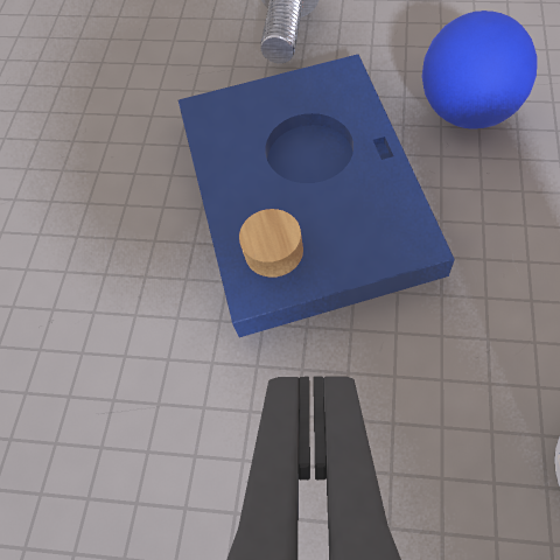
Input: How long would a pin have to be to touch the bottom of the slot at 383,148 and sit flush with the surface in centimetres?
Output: About 0.5 centimeters.
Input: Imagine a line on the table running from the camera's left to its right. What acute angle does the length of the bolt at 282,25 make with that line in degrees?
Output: About 82 deg.
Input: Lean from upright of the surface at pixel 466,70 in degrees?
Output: About 40 deg.
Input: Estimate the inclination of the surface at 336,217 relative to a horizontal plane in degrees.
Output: About 0 deg.
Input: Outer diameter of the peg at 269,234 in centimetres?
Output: About 2.7 centimeters.
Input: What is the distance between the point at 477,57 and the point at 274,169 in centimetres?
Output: About 11.2 centimeters.
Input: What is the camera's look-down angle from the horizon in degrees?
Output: About 62 deg.
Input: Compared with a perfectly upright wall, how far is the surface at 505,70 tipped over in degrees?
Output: About 41 deg.
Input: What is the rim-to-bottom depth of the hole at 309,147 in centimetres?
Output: About 0.9 centimeters.
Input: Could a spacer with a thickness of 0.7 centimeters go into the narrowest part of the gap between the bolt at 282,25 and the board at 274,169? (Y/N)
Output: Y.
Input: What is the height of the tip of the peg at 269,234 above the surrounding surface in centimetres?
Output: About 1.4 centimeters.
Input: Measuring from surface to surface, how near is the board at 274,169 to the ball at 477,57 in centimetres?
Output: About 2.3 centimeters.
